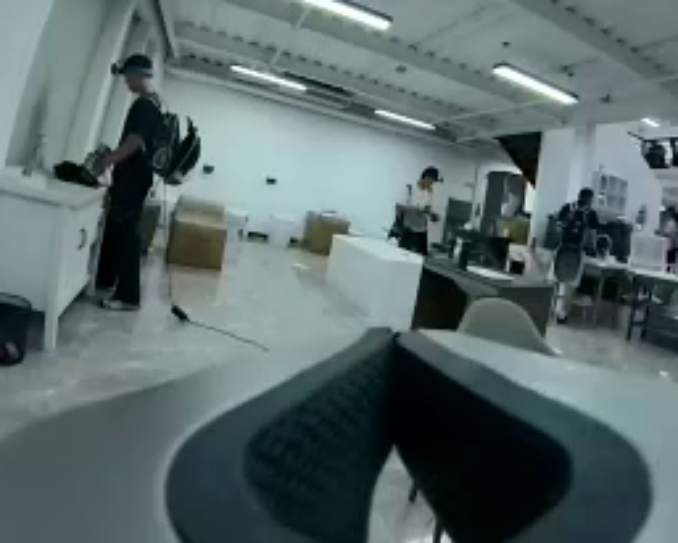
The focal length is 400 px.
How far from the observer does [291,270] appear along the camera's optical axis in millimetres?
5288

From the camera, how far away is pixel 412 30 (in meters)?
3.546

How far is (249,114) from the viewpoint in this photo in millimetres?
5040

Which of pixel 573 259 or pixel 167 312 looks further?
pixel 573 259

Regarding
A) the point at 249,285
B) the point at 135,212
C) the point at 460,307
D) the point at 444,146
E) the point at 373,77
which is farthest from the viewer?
the point at 444,146

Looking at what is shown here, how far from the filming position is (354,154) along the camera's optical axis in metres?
5.501

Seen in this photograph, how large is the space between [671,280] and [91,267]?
5216 millimetres

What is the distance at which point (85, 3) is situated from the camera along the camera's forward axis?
2365 millimetres

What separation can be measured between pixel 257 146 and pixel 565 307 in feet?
14.500

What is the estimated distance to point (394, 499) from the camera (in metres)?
1.537

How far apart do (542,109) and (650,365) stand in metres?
3.244

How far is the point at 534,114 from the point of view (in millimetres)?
4517

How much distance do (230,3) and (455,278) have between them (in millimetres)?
3312

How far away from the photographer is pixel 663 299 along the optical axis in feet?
12.908

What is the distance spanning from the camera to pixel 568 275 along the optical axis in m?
4.341

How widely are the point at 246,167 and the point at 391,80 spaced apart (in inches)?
89.70

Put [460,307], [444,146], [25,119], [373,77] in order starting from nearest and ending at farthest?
[25,119]
[460,307]
[373,77]
[444,146]

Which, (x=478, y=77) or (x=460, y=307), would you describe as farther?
(x=478, y=77)

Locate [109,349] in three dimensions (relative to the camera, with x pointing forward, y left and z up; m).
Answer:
(2.176, 1.247, -0.478)

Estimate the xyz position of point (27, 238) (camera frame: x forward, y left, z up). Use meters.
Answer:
(1.773, 1.522, 0.065)

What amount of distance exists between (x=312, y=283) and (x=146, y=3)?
3.622 metres

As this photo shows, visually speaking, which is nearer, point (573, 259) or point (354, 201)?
point (573, 259)

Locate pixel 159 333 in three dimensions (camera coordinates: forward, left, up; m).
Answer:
(2.559, 1.120, -0.425)
